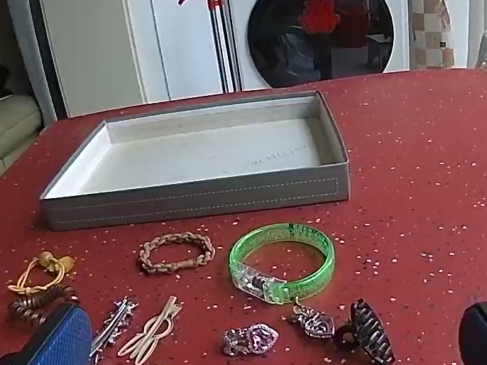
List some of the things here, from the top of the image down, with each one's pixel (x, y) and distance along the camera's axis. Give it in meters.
gray rectangular box: [270, 150], 0.477 m
yellow hair tie: [59, 268], 0.321 m
green bracelet: [249, 280], 0.288 m
brown coiled hair tie: [32, 310], 0.271 m

